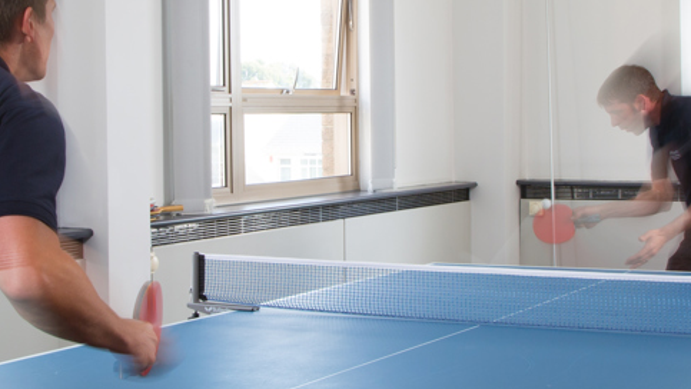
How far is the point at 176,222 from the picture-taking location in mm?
4730

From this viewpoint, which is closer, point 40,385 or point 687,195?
point 40,385

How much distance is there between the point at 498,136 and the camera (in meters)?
7.26

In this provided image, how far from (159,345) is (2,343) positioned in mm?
2116

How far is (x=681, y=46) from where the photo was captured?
7.04 metres

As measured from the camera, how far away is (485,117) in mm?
7296

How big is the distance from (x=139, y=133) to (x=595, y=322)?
187 cm

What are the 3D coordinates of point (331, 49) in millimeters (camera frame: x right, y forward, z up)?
(-79, 6484, 792)

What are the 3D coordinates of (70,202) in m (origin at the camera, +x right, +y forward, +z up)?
(-0.99, 4.24, -0.03)

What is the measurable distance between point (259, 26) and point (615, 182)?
100 inches

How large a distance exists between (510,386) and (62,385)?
34.8 inches

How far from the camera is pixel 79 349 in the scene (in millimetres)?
2770

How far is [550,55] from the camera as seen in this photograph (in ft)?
22.9

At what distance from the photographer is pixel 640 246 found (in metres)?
7.18

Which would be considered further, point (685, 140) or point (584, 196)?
point (584, 196)

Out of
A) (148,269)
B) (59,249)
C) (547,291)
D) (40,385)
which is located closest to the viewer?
(59,249)

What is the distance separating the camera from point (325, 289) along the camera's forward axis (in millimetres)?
3522

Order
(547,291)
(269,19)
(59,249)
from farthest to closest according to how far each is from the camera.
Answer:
(269,19)
(547,291)
(59,249)

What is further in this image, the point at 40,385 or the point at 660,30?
the point at 660,30

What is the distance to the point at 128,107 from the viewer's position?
13.9ft

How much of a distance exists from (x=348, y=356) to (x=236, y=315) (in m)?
0.65

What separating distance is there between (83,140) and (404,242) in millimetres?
2761

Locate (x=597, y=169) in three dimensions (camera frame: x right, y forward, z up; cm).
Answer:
(150, 734, 16)
